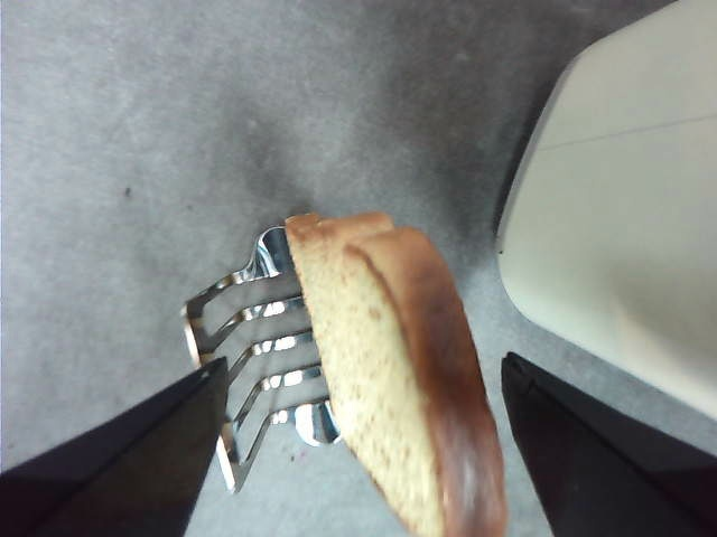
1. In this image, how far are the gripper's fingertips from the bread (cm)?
1.2cm
